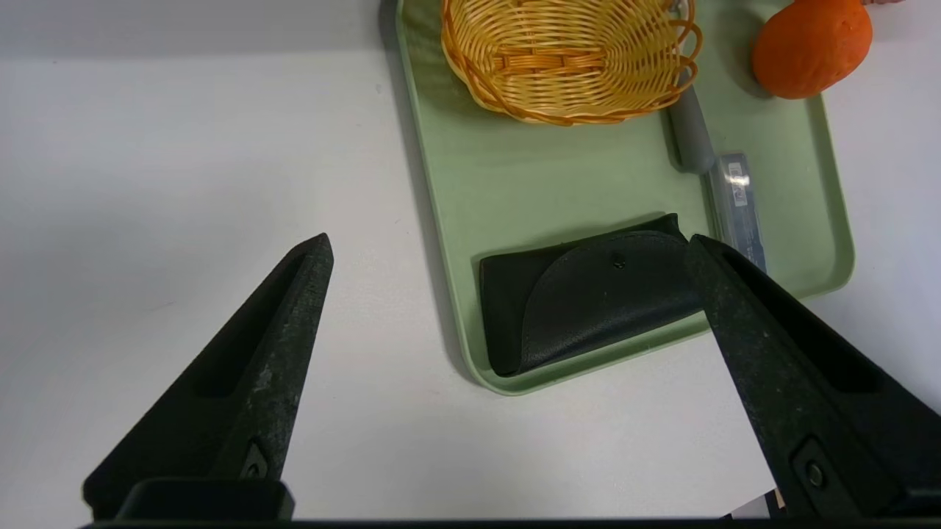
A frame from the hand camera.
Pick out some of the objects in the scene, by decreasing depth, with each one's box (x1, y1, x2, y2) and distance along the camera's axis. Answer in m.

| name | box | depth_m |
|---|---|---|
| orange fruit | [752, 0, 873, 99] | 0.352 |
| yellow wicker basket | [441, 0, 702, 126] | 0.314 |
| green plastic tray | [398, 0, 854, 395] | 0.308 |
| black leather glasses case | [479, 214, 701, 376] | 0.273 |

